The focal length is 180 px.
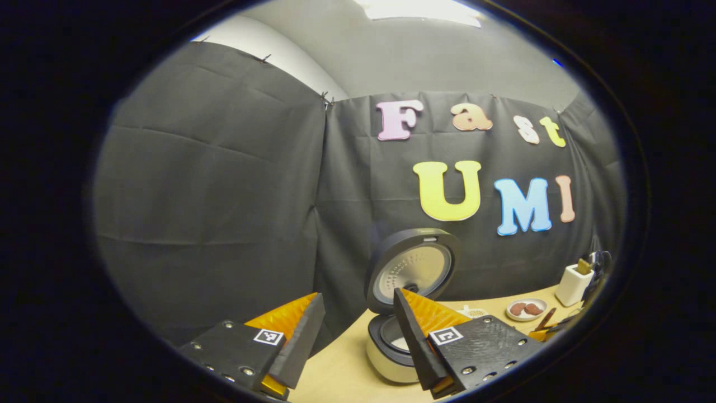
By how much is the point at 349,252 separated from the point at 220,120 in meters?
0.933

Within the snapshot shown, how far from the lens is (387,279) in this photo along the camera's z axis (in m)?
0.364

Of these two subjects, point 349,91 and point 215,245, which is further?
point 349,91

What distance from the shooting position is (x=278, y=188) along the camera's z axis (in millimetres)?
761

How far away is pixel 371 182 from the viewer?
36.84 inches

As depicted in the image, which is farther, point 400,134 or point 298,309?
point 400,134

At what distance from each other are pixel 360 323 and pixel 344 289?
1.163 feet

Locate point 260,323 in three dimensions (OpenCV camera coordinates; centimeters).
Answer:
(-6.7, 9.6, 8.1)

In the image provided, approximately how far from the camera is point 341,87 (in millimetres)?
2647

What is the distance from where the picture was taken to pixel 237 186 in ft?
1.854

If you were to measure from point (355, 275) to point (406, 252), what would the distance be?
618mm

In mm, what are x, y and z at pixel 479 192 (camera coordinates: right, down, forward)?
(575, -49, 706)

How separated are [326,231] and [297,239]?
193mm

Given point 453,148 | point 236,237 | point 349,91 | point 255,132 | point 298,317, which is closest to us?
point 298,317

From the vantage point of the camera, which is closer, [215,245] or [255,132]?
[215,245]

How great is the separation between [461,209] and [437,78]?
2.393 metres

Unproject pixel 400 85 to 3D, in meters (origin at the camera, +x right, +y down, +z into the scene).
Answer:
(0.658, -2.076, 2.196)

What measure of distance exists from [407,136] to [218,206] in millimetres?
978

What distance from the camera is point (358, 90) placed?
260.0 cm

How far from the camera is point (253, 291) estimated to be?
1.753 ft

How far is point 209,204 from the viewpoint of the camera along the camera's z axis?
0.448 metres

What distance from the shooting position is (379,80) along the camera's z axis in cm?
223.0

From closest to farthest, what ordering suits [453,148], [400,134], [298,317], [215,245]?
[298,317], [215,245], [453,148], [400,134]
